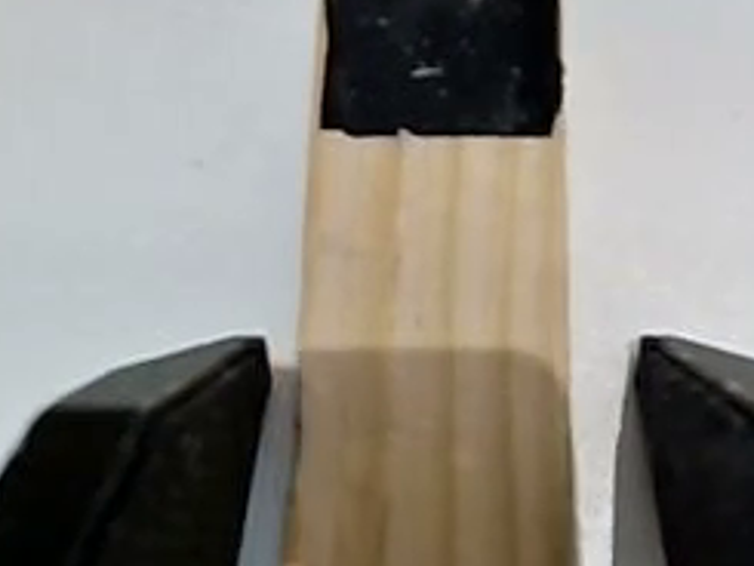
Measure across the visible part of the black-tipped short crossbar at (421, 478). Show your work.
True size ~ 2.7 cm
Endpoints: (294, 476), (571, 481)
Apparent size = sqrt((571 - 294)**2 + (481 - 476)**2) = 277 px
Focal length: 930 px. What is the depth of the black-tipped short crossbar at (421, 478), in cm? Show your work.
Depth = focal length * true size / apparent size = 930 * 2.7 / 277 = 9.1 cm
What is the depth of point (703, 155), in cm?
10.0
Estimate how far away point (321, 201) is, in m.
0.099
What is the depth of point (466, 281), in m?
0.096
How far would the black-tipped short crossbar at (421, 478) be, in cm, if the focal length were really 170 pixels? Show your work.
Depth = focal length * true size / apparent size = 170 * 2.7 / 277 = 1.7 cm
